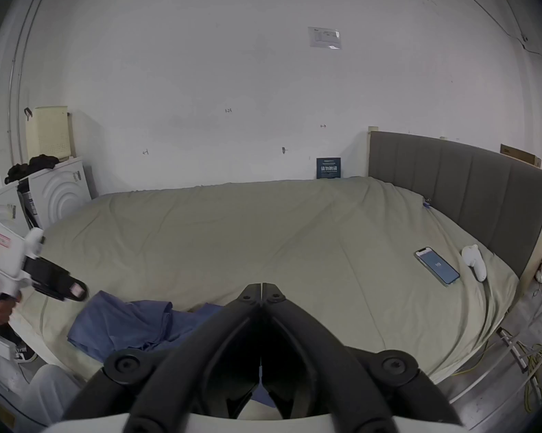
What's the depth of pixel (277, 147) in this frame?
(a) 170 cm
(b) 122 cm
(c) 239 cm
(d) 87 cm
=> b
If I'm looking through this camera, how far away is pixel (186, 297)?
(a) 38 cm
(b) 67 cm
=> a
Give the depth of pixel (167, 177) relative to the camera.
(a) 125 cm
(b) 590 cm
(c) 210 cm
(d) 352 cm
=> a
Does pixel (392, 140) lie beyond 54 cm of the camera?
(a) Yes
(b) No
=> a
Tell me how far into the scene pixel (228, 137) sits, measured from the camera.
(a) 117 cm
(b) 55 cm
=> a
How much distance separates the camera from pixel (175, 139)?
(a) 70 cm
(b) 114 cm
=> b
